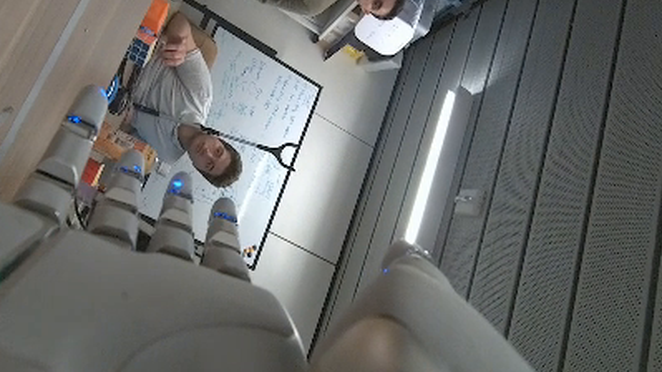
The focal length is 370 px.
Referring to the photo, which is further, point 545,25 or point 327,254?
point 327,254

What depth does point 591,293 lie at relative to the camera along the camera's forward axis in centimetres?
145.1

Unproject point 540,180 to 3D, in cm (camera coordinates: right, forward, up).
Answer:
(82.2, 175.5, 3.0)

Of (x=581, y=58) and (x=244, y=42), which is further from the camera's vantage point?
(x=244, y=42)

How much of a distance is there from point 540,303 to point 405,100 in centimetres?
150.8

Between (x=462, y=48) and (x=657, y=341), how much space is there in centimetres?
165.7

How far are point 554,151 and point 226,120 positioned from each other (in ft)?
4.981

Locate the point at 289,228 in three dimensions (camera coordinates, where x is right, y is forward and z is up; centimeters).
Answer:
(-29.9, 250.5, -26.2)

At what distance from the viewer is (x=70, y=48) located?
314 millimetres

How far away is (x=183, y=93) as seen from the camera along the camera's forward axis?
57.32 inches

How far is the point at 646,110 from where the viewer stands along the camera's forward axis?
1.523m

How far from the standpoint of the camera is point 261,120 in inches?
83.62

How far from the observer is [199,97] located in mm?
1462

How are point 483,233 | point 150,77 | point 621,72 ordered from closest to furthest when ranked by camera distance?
1. point 150,77
2. point 621,72
3. point 483,233

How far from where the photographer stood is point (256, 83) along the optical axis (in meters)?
2.114

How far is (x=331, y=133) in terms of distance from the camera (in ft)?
8.649

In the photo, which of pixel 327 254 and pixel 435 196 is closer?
pixel 435 196

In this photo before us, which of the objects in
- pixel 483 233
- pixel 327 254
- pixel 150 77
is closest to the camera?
pixel 150 77

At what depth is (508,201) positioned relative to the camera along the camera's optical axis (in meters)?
1.833

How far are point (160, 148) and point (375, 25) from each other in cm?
132.2

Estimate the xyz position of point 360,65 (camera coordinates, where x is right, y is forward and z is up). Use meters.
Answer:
(0.187, 2.705, 0.799)

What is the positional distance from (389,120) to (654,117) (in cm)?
145.8

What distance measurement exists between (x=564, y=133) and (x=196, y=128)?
151.5 centimetres
